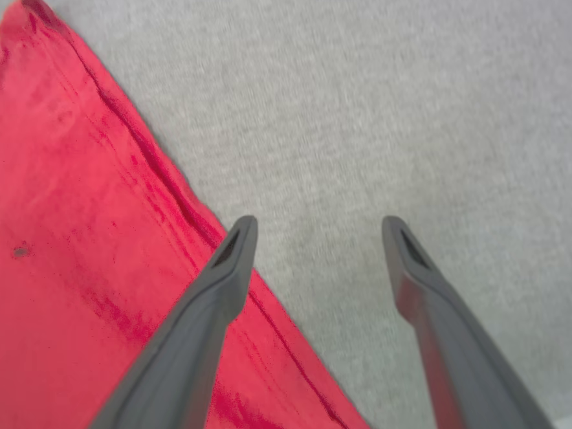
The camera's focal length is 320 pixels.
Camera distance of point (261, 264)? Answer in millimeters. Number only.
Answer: 155
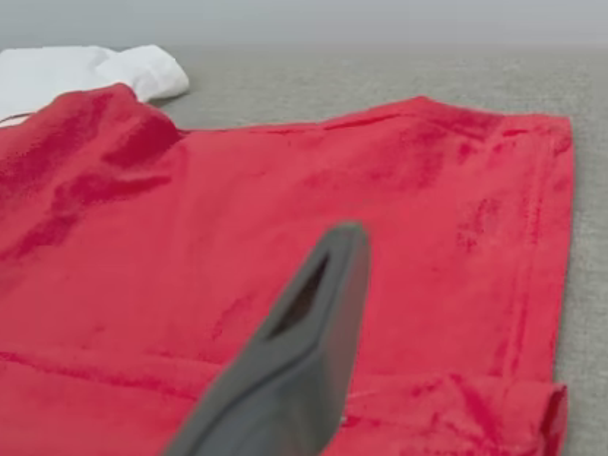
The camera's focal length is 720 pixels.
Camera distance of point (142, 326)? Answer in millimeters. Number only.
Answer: 282
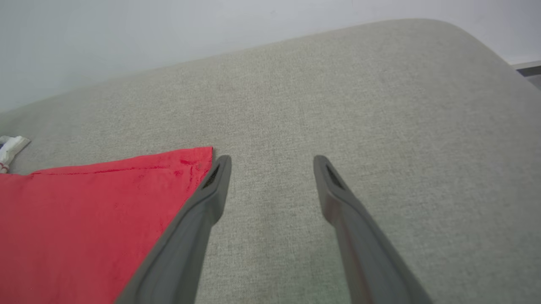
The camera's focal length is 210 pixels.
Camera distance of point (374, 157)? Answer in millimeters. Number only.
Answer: 170
